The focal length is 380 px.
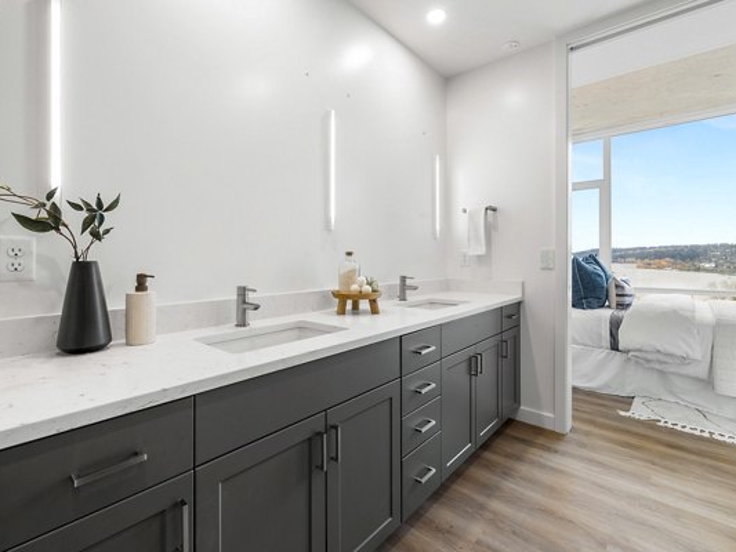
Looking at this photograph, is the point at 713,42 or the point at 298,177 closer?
the point at 298,177

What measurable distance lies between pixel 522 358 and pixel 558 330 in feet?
1.03

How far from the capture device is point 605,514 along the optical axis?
5.34 ft

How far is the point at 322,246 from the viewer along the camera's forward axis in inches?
76.0

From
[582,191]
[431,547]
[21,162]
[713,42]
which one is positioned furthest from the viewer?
[582,191]

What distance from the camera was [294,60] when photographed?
179 cm

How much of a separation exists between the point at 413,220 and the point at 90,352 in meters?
2.00

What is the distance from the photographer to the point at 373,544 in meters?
1.32

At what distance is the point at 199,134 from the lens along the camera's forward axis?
145cm

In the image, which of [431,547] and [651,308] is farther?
[651,308]

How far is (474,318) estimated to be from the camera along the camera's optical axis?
6.48ft

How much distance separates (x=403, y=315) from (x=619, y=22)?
2.13 m

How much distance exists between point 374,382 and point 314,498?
40 cm

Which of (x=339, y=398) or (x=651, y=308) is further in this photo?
(x=651, y=308)

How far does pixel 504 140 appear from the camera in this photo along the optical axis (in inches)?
104

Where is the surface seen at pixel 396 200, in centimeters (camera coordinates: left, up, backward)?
(-19, 49, -246)

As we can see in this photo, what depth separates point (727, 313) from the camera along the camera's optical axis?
261 centimetres

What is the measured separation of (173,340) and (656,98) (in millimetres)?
4590

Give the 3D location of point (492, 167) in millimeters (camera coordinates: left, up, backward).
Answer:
(-896, 780, -2705)

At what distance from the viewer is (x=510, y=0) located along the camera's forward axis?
2.06m

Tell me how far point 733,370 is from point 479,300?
1.79 meters

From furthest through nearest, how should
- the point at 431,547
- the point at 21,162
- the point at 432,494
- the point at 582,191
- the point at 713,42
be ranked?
the point at 582,191, the point at 713,42, the point at 432,494, the point at 431,547, the point at 21,162

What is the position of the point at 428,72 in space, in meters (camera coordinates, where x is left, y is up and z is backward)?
(-0.45, 1.49, -2.76)
